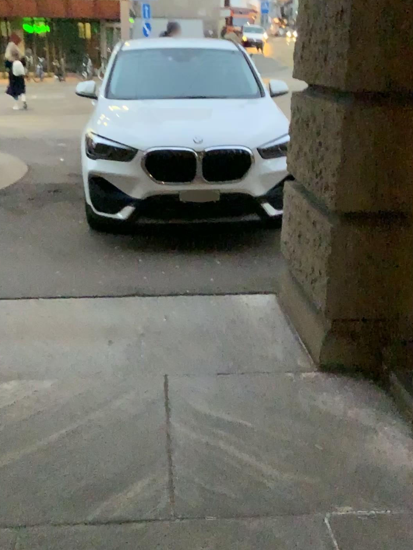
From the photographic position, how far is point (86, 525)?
1988mm

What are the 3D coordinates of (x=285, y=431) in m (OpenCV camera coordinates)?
(0.31, 0.63, 2.51)

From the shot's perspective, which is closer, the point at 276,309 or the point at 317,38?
the point at 317,38

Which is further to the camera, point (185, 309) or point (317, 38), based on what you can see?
point (185, 309)

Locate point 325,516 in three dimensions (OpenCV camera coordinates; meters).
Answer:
(0.39, 0.79, 2.05)

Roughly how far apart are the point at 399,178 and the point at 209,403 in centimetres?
128

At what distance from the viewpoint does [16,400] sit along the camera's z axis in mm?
2685

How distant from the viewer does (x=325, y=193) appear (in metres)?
2.81

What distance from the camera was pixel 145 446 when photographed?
7.86 feet

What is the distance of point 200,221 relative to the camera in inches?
195

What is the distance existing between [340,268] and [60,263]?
7.81ft

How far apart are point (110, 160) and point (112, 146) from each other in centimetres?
11

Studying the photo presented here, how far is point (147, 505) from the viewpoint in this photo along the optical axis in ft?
6.83

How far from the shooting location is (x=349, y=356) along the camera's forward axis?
297cm

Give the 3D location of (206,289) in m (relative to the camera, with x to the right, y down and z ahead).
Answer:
(0.00, 0.09, 4.06)

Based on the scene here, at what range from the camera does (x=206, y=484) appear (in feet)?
7.18

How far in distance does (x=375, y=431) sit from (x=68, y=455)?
1.21 metres

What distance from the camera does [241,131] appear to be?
15.6 feet

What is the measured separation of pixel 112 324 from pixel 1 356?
653 millimetres

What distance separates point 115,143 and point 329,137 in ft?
7.71
